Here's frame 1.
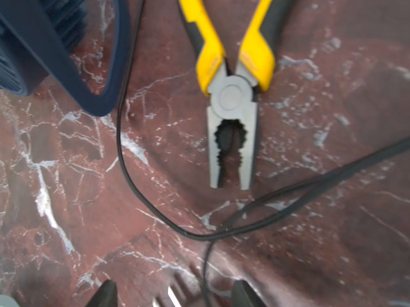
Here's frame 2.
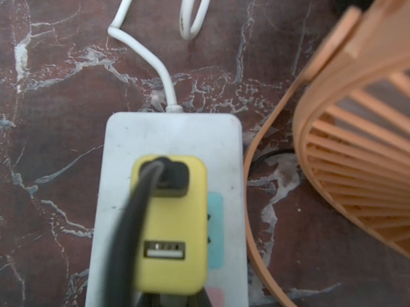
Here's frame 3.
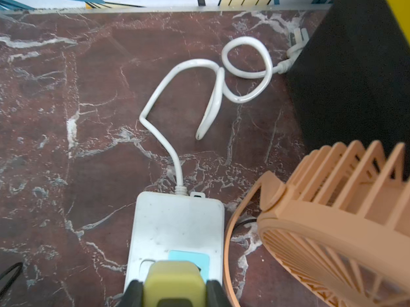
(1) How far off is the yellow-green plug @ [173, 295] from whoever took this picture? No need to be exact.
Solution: 8 cm
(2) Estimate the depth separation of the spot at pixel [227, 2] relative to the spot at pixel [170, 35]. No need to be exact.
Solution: 5 cm
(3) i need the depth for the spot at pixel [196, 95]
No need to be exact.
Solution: 27 cm
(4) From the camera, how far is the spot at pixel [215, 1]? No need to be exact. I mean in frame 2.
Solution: 19 cm
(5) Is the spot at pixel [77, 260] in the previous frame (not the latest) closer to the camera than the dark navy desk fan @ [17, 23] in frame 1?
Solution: no
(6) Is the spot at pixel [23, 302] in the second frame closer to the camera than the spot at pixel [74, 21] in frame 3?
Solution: yes
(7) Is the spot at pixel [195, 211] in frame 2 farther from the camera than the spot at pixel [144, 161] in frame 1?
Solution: no
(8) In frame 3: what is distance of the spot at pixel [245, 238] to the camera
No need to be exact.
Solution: 22 cm
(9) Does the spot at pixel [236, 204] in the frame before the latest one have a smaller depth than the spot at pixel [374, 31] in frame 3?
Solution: yes
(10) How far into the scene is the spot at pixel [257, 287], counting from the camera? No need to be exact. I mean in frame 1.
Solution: 12 cm
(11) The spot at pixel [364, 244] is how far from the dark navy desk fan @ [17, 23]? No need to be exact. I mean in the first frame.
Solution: 18 cm
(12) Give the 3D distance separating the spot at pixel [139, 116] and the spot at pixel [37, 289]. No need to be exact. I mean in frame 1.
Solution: 19 cm
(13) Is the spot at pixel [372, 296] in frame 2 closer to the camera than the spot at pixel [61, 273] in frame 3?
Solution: yes
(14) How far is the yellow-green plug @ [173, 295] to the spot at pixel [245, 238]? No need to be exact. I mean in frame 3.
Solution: 15 cm
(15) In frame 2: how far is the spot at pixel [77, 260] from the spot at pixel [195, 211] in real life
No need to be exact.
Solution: 11 cm
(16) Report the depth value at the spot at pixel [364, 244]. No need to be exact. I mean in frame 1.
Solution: 11 cm
